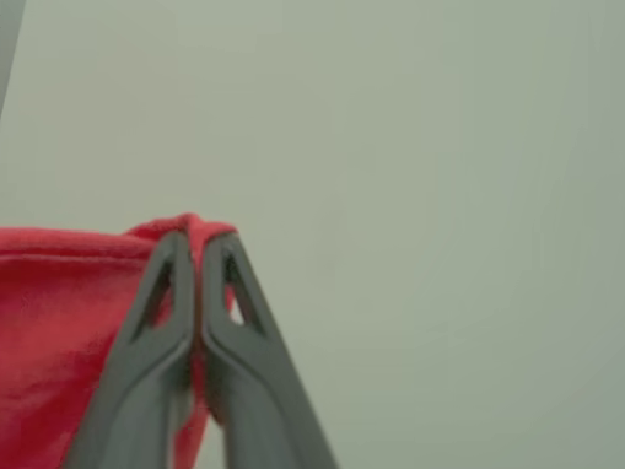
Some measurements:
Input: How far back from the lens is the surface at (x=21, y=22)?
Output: Roughly 53.1 cm.
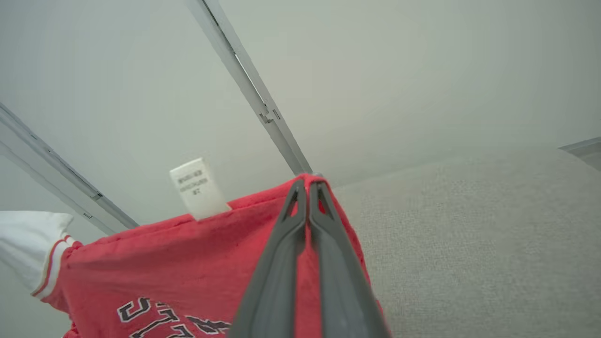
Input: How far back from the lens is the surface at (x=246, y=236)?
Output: Roughly 14.9 cm.
